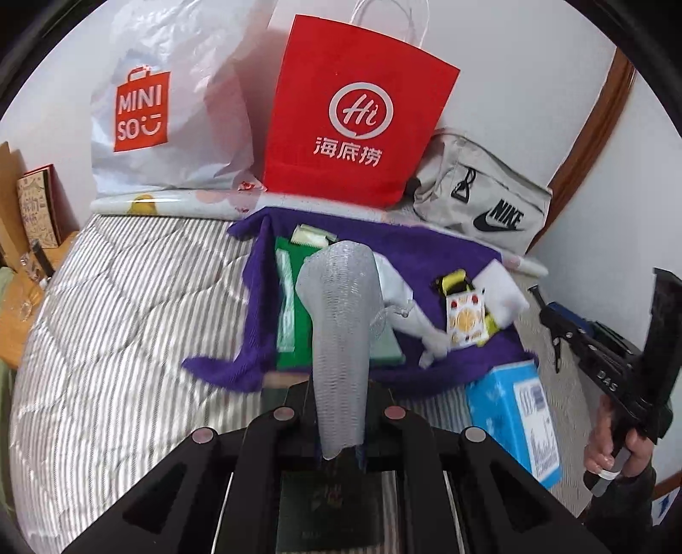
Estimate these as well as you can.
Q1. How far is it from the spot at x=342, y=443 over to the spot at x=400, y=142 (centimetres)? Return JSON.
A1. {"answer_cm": 37.2}

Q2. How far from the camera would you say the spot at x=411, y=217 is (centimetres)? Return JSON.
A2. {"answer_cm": 44.7}

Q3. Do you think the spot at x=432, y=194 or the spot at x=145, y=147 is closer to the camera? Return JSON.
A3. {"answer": "spot at x=145, y=147"}

